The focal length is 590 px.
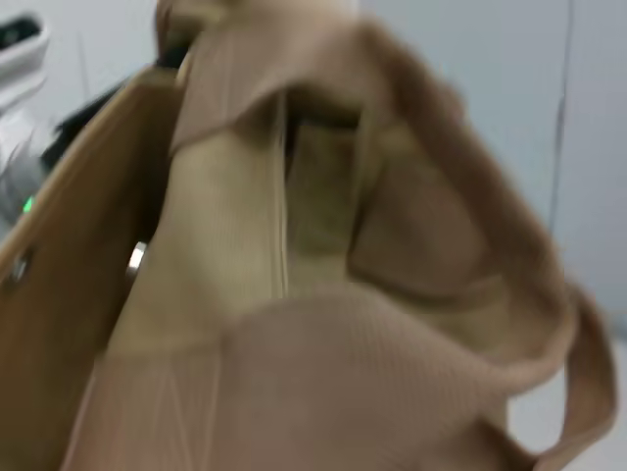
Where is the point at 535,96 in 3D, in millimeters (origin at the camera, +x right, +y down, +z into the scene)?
(237, -155, 660)

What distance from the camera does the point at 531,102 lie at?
66.5 centimetres

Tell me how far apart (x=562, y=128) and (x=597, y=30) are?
0.334ft

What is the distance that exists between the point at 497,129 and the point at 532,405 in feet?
1.04

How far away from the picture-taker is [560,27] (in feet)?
2.03

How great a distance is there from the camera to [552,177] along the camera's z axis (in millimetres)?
664

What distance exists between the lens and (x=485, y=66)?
0.71 metres

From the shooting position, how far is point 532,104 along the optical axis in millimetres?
665

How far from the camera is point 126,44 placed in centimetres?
78.7

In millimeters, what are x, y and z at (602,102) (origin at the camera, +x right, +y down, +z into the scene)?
(281, -134, 598)

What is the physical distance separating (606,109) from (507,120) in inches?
4.80

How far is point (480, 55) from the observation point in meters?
0.71

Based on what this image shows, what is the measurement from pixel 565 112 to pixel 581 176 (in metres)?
0.07

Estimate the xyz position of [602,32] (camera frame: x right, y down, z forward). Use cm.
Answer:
(27.5, -19.8, 58.2)

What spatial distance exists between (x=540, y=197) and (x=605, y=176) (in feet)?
0.27

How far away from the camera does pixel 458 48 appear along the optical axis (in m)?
0.74

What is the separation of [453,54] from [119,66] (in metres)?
0.43

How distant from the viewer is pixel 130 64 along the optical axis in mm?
796

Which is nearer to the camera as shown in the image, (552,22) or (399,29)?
(552,22)
